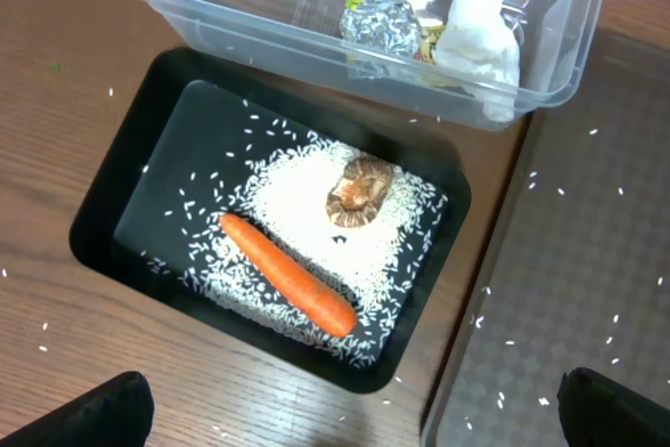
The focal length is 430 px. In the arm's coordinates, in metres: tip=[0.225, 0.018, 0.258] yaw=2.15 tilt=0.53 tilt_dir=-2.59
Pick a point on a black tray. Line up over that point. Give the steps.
Black tray: pixel (184, 67)
Spot straight below the gripper: (350, 306)
Gap right in the image ≈ -0.142 m
Gap up in the image ≈ 0.198 m
Image right, in the arm's axes = (cos(yaw), sin(yaw)) = (cos(2.15), sin(2.15)) = (-0.547, 0.837)
Image up, in the arm's axes = (-sin(yaw), cos(yaw)) = (-0.837, -0.547)
Move = gap right · image right + gap up · image up = -0.142 · (-0.547, 0.837) + 0.198 · (-0.837, -0.547) = (-0.088, -0.227) m
New position = tip + move = (0.225, 0.018) + (-0.088, -0.227) = (0.137, -0.209) m
Length of the move = √((-0.088)² + (-0.227)²) = 0.243 m
Lined up already (within 0.02 m)? 0.243 ≥ 0.02, so no
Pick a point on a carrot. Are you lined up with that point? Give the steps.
Carrot: pixel (307, 293)
Spot straight below the gripper: (350, 306)
Gap right in the image ≈ -0.033 m
Gap up in the image ≈ 0.010 m
Image right, in the arm's axes = (cos(yaw), sin(yaw)) = (cos(2.15), sin(2.15)) = (-0.547, 0.837)
Image up, in the arm's axes = (-sin(yaw), cos(yaw)) = (-0.837, -0.547)
Move = gap right · image right + gap up · image up = -0.033 · (-0.547, 0.837) + 0.010 · (-0.837, -0.547) = (0.010, -0.033) m
New position = tip + move = (0.225, 0.018) + (0.010, -0.033) = (0.235, -0.015) m
Length of the move = √(0.010² + (-0.033)²) = 0.034 m
Lined up (within 0.02 m)? 0.034 ≥ 0.02, so no
